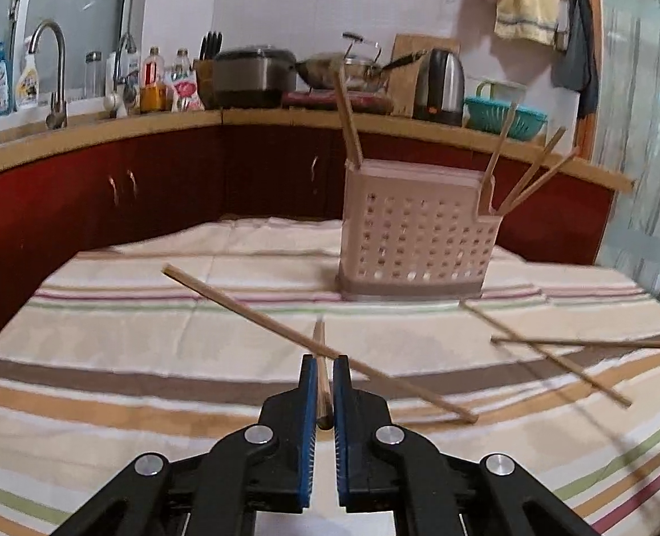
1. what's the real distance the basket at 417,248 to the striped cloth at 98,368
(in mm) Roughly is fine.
337 millimetres
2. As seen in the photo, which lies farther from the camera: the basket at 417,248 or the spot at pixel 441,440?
the basket at 417,248
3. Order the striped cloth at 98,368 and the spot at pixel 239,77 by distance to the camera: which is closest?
the striped cloth at 98,368
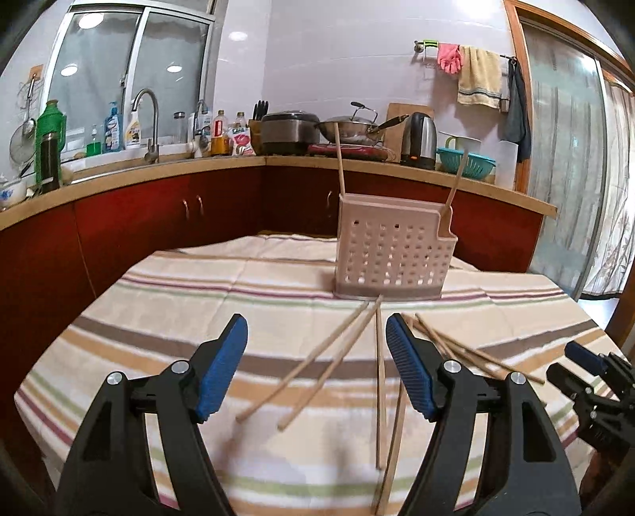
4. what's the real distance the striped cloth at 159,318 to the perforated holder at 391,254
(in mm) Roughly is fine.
337 millimetres
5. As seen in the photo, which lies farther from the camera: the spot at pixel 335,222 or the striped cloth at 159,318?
the spot at pixel 335,222
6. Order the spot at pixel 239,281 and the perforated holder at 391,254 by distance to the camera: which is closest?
the perforated holder at 391,254
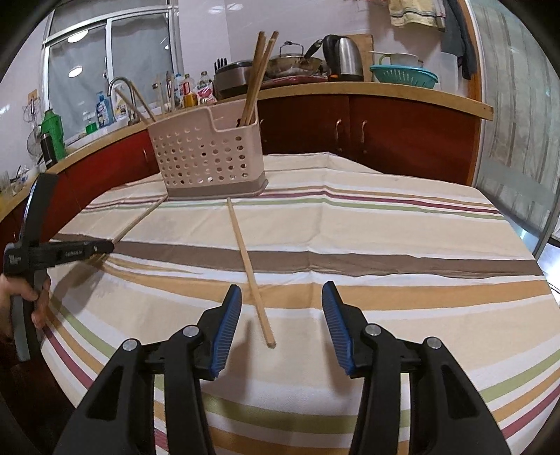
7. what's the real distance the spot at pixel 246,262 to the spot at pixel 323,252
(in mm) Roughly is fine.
72 millimetres
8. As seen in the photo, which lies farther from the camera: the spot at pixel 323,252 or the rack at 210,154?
the rack at 210,154
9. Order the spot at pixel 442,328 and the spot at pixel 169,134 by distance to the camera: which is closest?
the spot at pixel 442,328
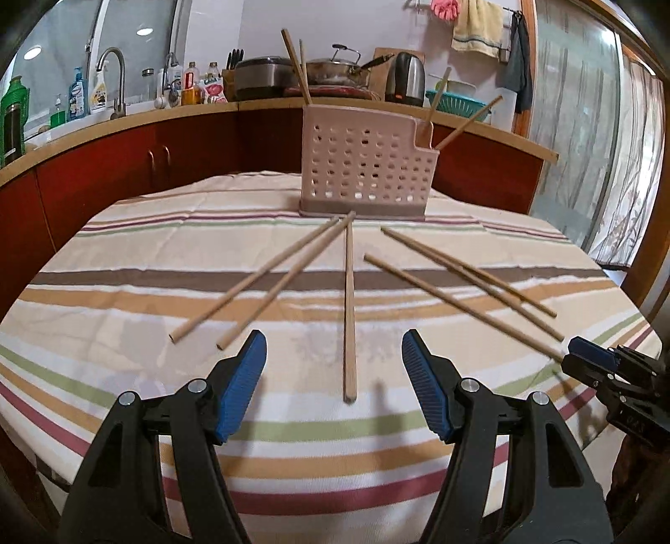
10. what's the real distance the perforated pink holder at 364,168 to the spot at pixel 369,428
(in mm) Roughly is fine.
279 millimetres
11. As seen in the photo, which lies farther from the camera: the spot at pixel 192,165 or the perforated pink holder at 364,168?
the spot at pixel 192,165
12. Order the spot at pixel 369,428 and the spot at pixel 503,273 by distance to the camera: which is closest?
the spot at pixel 369,428
